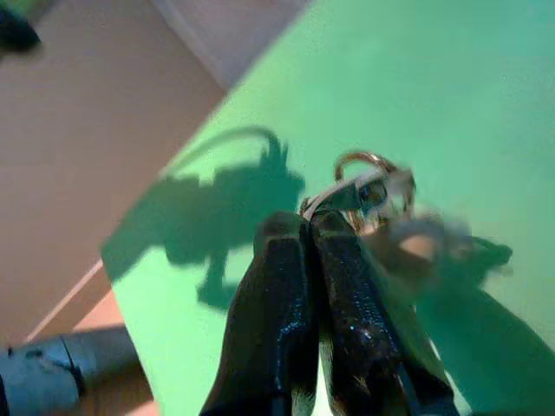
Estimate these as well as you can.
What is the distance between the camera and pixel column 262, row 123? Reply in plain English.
Relative to the camera, pixel column 262, row 123 sits at a depth of 0.279 m.
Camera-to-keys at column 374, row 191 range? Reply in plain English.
Relative to the camera, the keys at column 374, row 191 sit at a depth of 0.118 m.
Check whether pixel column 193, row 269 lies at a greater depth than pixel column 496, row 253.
Yes
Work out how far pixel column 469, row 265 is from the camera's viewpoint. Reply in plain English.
Relative to the camera, pixel column 469, row 265 sits at a depth of 0.151 m.
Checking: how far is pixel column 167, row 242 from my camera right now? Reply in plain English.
Along the camera's viewing axis, pixel column 167, row 242 is 0.278 m out.
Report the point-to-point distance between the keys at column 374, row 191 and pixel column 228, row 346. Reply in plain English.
A string stretched from the keys at column 374, row 191 to pixel column 228, row 346 would measure 0.076 m.
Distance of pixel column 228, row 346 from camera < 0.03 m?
No
